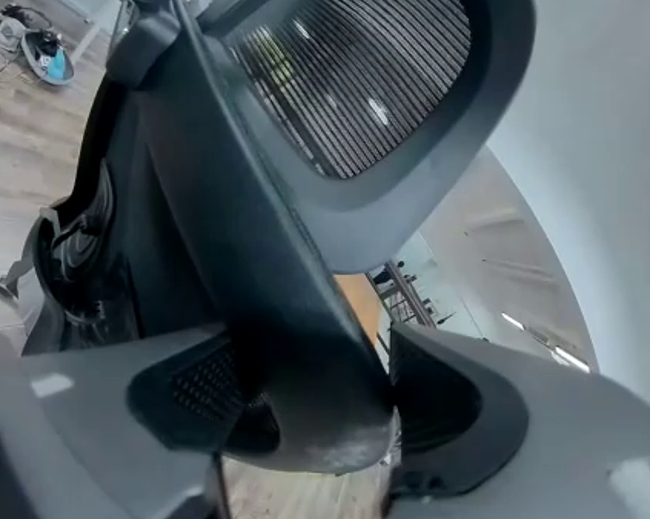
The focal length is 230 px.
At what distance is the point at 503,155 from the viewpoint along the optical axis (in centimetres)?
144.0

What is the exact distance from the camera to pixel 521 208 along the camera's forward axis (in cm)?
154.5

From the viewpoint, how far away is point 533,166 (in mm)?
1379

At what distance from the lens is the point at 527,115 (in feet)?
4.361

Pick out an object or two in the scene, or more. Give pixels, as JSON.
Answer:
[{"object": "bar", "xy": [243, 204]}]

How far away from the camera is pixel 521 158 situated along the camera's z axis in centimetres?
140.1

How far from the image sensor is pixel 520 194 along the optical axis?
1.459m
